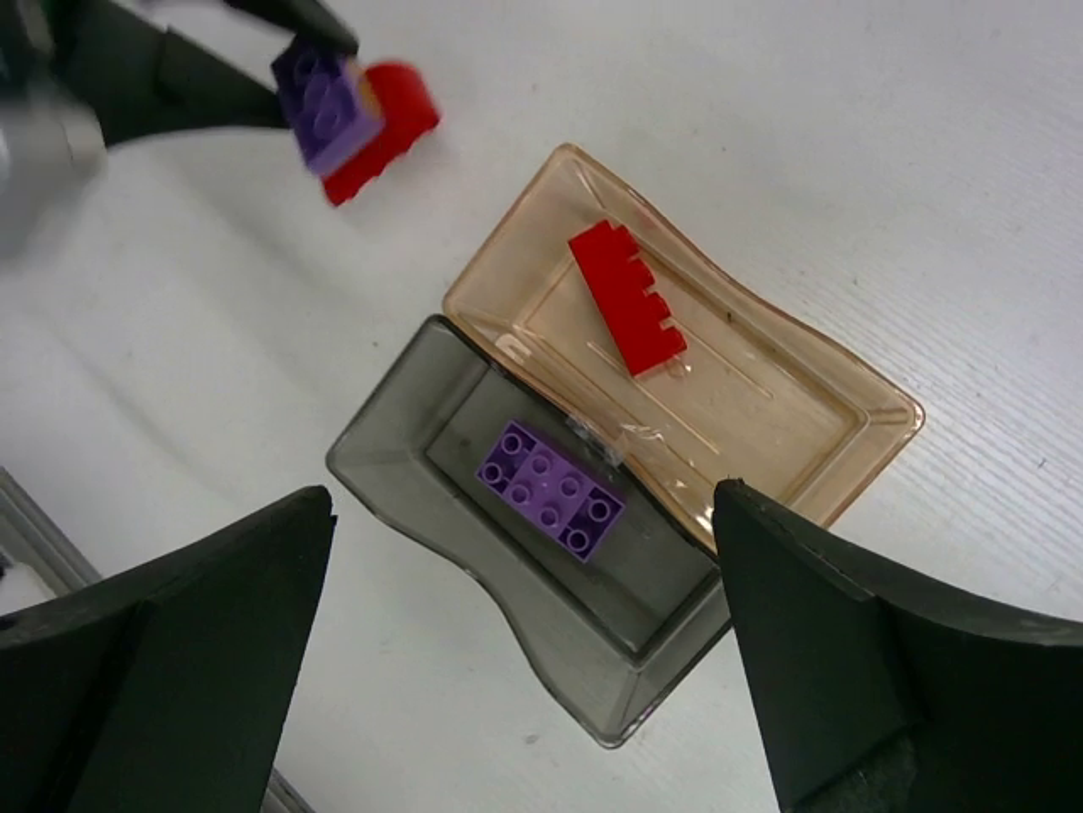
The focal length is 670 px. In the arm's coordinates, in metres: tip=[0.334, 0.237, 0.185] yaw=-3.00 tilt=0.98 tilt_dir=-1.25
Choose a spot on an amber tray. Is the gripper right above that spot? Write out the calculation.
Amber tray: pixel (880, 407)
Where the gripper would land: (630, 481)
Offset right in the image ≈ 0.098 m
Offset up in the image ≈ 0.026 m
Image right, in the arm's axes = (cos(yaw), sin(yaw)) = (cos(-3.00), sin(-3.00)) = (-0.990, -0.141)
Image up, in the arm's axes = (-sin(yaw), cos(yaw)) = (0.141, -0.990)
Move = offset right * image right + offset up * image up = 0.098 * (-0.990, -0.141) + 0.026 * (0.141, -0.990) = (-0.093, -0.040) m
New position = tip + move = (0.334, 0.237) + (-0.093, -0.040) = (0.241, 0.197) m
Distance to move = sqrt((-0.093)^2 + (-0.040)^2) = 0.101 m
Lined up (within 0.02 m)? 0.101 >= 0.02, so no
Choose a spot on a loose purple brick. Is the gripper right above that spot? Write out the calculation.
Loose purple brick: pixel (550, 492)
Where the gripper would land: (630, 481)
Offset right in the image ≈ -0.031 m
Offset up in the image ≈ -0.004 m
Image right, in the arm's axes = (cos(yaw), sin(yaw)) = (cos(-3.00), sin(-3.00)) = (-0.990, -0.141)
Image up, in the arm's axes = (-sin(yaw), cos(yaw)) = (0.141, -0.990)
Move = offset right * image right + offset up * image up = -0.031 * (-0.990, -0.141) + (-0.004) * (0.141, -0.990) = (0.030, 0.008) m
New position = tip + move = (0.334, 0.237) + (0.030, 0.008) = (0.364, 0.245) m
Distance to move = sqrt(0.030^2 + 0.008^2) = 0.031 m
Lined up (within 0.02 m)? 0.031 >= 0.02, so no
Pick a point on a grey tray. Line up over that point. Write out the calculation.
Grey tray: pixel (381, 449)
Where the gripper would land: (630, 481)
Offset right in the image ≈ -0.109 m
Offset up in the image ≈ 0.017 m
Image right, in the arm's axes = (cos(yaw), sin(yaw)) = (cos(-3.00), sin(-3.00)) = (-0.990, -0.141)
Image up, in the arm's axes = (-sin(yaw), cos(yaw)) = (0.141, -0.990)
Move = offset right * image right + offset up * image up = -0.109 * (-0.990, -0.141) + 0.017 * (0.141, -0.990) = (0.110, -0.001) m
New position = tip + move = (0.334, 0.237) + (0.110, -0.001) = (0.444, 0.236) m
Distance to move = sqrt(0.110^2 + (-0.001)^2) = 0.110 m
Lined up before moving (within 0.02 m)? 0.110 >= 0.02, so no
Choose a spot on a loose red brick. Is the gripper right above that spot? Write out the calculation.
Loose red brick: pixel (630, 300)
Where the gripper would land: (630, 481)
Offset right in the image ≈ 0.007 m
Offset up in the image ≈ 0.074 m
Image right, in the arm's axes = (cos(yaw), sin(yaw)) = (cos(-3.00), sin(-3.00)) = (-0.990, -0.141)
Image up, in the arm's axes = (-sin(yaw), cos(yaw)) = (0.141, -0.990)
Move = offset right * image right + offset up * image up = 0.007 * (-0.990, -0.141) + 0.074 * (0.141, -0.990) = (0.004, -0.074) m
New position = tip + move = (0.334, 0.237) + (0.004, -0.074) = (0.338, 0.163) m
Distance to move = sqrt(0.004^2 + (-0.074)^2) = 0.074 m
Lined up (within 0.02 m)? 0.074 >= 0.02, so no
